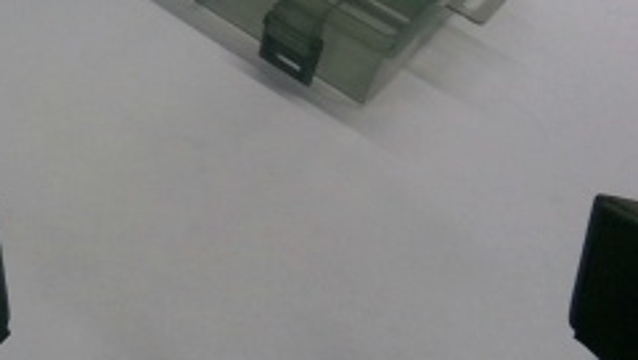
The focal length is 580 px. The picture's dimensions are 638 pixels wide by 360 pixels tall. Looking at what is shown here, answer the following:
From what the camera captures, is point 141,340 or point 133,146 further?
point 133,146

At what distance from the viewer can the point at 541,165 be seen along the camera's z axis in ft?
0.842

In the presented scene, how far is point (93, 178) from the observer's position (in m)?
0.212

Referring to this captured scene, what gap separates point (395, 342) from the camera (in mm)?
201

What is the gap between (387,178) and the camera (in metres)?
0.238

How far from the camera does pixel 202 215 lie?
212mm

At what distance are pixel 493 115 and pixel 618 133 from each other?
0.056m

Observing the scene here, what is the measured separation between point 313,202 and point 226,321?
0.193ft

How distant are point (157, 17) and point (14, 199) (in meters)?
0.112

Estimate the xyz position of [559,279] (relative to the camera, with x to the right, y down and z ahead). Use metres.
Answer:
(0.088, 0.037, 0.228)

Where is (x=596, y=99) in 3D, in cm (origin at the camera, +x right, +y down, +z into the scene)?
(12.5, -3.7, 28.5)

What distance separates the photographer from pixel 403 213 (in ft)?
0.757

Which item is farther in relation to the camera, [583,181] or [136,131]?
[583,181]

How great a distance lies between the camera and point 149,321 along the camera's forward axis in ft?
0.613

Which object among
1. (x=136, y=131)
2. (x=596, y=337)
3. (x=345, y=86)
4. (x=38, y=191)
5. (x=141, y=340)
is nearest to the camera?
(x=596, y=337)

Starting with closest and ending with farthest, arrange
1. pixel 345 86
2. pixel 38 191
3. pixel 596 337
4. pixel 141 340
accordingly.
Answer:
pixel 596 337
pixel 141 340
pixel 38 191
pixel 345 86

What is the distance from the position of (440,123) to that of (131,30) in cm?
14.5

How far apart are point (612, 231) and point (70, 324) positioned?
6.25 inches

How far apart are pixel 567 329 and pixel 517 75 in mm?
122

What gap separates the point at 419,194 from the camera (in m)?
0.237

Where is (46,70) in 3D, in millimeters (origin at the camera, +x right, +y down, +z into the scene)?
(-118, -48, 236)

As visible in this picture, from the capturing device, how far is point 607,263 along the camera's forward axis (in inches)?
3.63

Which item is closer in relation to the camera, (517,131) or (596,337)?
(596,337)
